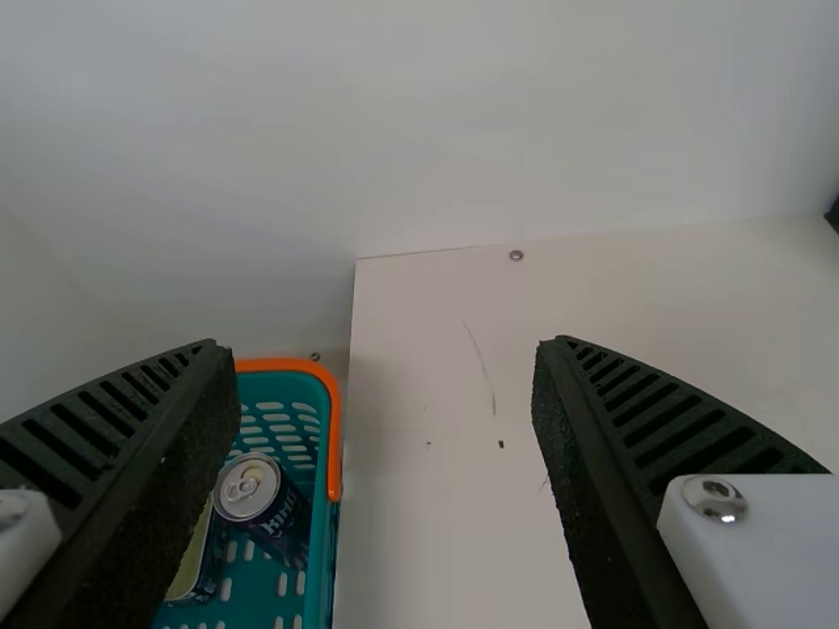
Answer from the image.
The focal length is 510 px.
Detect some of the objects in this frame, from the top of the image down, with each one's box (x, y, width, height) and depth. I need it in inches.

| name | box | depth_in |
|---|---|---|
| teal plastic basket | [152, 371, 186, 258] | 18.3 |
| dark blue soda can | [212, 452, 100, 118] | 15.4 |

